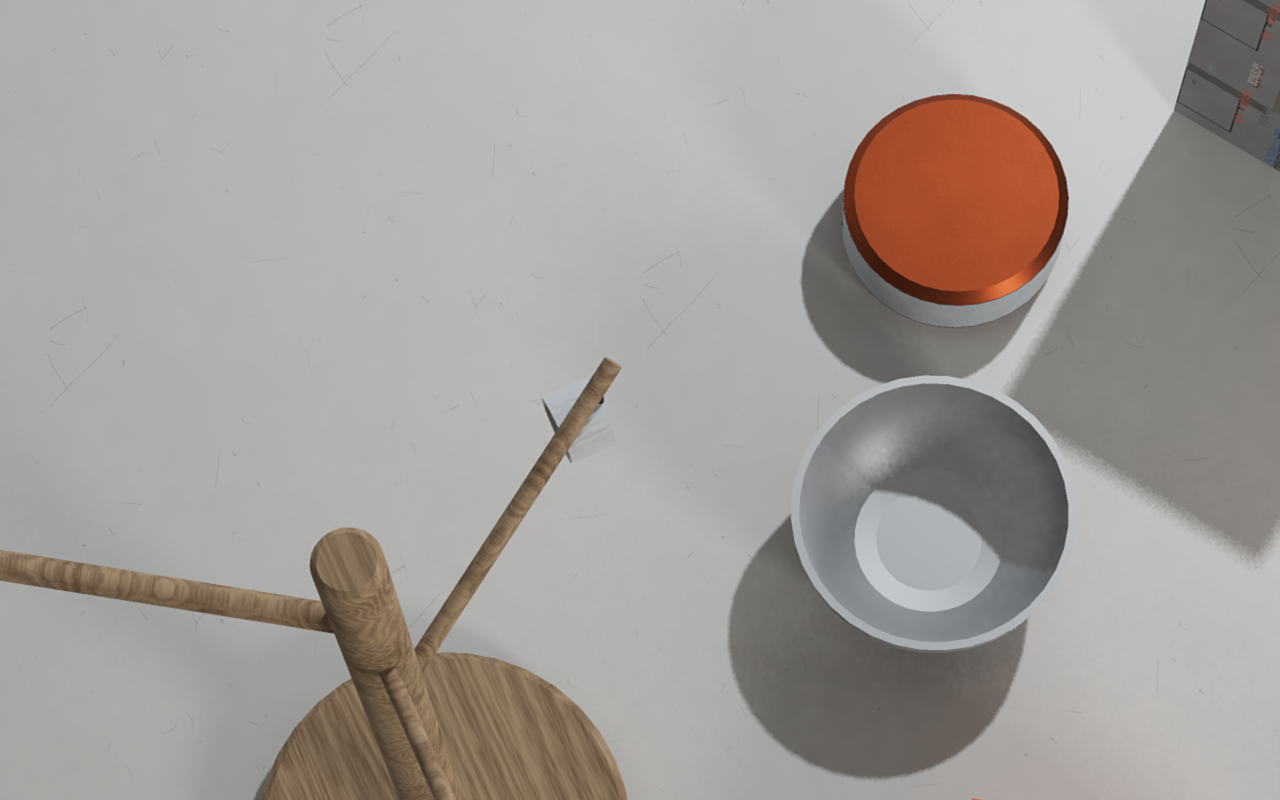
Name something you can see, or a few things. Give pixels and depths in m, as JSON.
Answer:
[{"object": "cap", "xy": [591, 430], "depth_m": 1.237}]

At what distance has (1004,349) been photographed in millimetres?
1510

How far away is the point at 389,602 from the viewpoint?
110.9cm

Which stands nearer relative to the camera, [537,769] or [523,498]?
[523,498]

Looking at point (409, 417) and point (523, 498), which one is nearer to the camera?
point (523, 498)

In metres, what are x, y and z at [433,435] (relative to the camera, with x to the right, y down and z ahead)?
(-0.078, 0.013, 1.505)

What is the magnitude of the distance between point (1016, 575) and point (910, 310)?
0.11m

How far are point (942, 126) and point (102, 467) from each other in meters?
0.34

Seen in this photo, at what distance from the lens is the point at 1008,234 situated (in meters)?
1.49

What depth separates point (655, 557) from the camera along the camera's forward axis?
4.883 ft

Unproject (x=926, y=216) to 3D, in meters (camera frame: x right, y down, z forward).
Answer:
(0.108, -0.069, 1.490)

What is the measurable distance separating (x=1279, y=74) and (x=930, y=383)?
0.17m

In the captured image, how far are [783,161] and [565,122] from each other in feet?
0.28

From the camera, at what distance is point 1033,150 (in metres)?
1.50

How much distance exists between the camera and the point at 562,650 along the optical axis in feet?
4.85

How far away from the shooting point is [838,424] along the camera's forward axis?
4.793ft

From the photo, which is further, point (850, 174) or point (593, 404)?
point (850, 174)

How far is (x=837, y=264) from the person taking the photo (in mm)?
1522
